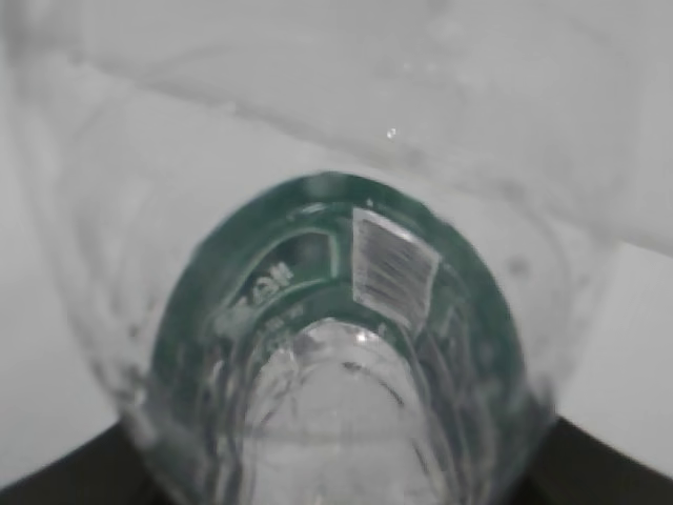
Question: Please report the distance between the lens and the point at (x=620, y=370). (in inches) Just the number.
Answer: 13

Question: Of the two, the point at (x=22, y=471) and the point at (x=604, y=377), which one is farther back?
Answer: point at (x=604, y=377)

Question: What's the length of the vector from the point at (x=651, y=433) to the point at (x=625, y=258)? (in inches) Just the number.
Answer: 6

